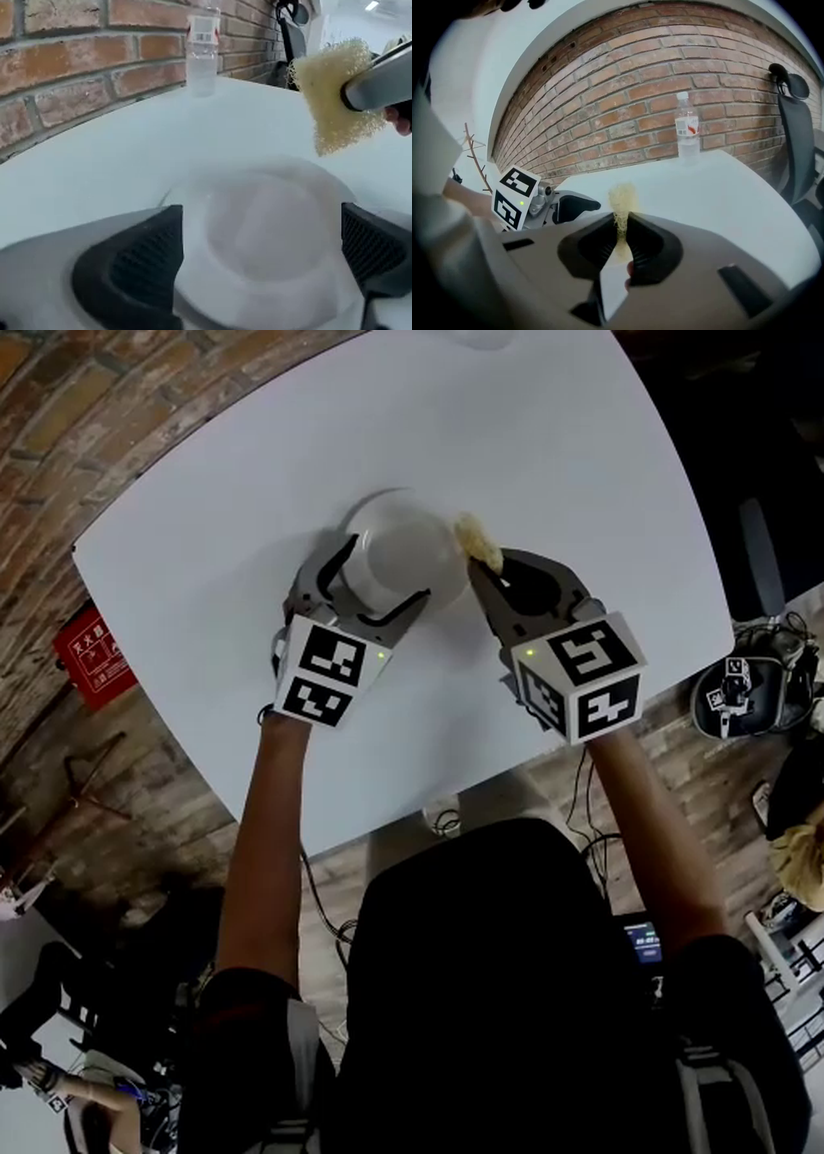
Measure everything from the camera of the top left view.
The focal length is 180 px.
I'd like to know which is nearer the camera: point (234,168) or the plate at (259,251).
It's the plate at (259,251).
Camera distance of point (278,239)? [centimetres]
The camera is 12.1 cm from point (278,239).
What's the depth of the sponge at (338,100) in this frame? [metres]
0.097 m or so.
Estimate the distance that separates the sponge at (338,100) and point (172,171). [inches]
Roughly 6.3 in.
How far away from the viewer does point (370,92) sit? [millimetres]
Looks like 75 mm.
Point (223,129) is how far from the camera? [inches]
Roughly 9.8 in.
